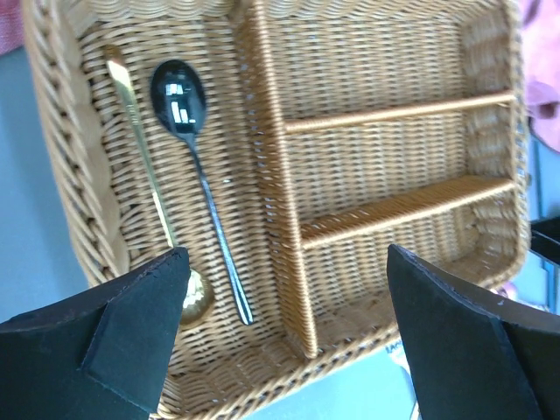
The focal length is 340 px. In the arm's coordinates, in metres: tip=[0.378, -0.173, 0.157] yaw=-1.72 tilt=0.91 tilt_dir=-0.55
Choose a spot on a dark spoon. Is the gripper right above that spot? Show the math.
Dark spoon: pixel (206, 188)
Where the gripper would land: (214, 227)
Error right in the image ≈ -0.005 m
Error up in the image ≈ 0.030 m
Image right, in the arm's axes = (cos(yaw), sin(yaw)) = (cos(-1.72), sin(-1.72)) = (-0.149, -0.989)
Image up, in the arm's axes = (-sin(yaw), cos(yaw)) = (0.989, -0.149)
Move = error right * image right + error up * image up = -0.005 * (-0.149, -0.989) + 0.030 * (0.989, -0.149) = (0.030, 0.000) m
Target = tip + move = (0.378, -0.173) + (0.030, 0.000) = (0.408, -0.173) m
Distance to move = sqrt(0.030^2 + 0.000^2) = 0.030 m
Lined up (within 0.02 m)? 0.030 >= 0.02, so no
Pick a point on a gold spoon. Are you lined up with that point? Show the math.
Gold spoon: pixel (144, 166)
Where the gripper would land: (214, 227)
Error right in the image ≈ -0.048 m
Error up in the image ≈ 0.045 m
Image right, in the arm's axes = (cos(yaw), sin(yaw)) = (cos(-1.72), sin(-1.72)) = (-0.149, -0.989)
Image up, in the arm's axes = (-sin(yaw), cos(yaw)) = (0.989, -0.149)
Move = error right * image right + error up * image up = -0.048 * (-0.149, -0.989) + 0.045 * (0.989, -0.149) = (0.052, 0.041) m
Target = tip + move = (0.378, -0.173) + (0.052, 0.041) = (0.430, -0.132) m
Distance to move = sqrt(0.052^2 + 0.041^2) = 0.066 m
Lined up (within 0.02 m)? 0.066 >= 0.02, so no
